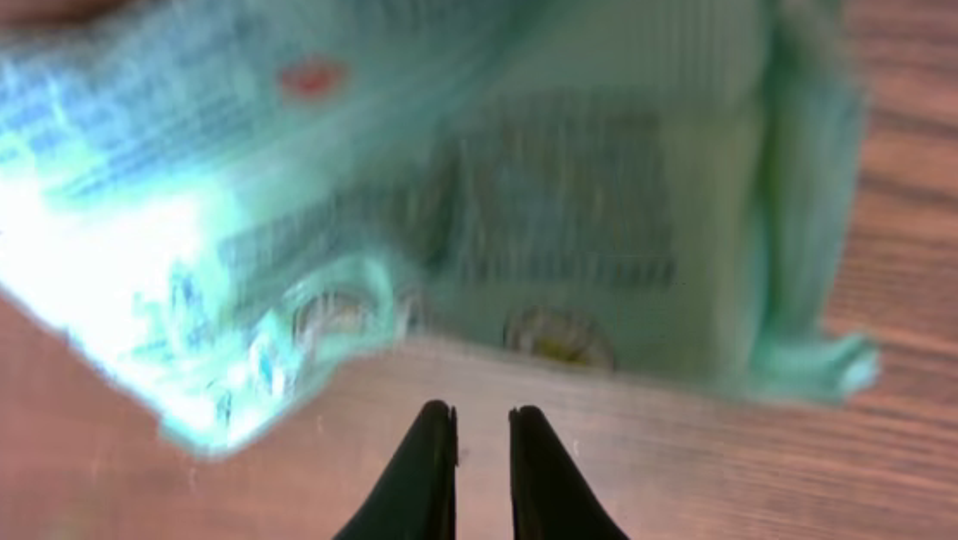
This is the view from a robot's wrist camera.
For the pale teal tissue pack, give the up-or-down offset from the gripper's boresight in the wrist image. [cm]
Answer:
Up by 5.1 centimetres
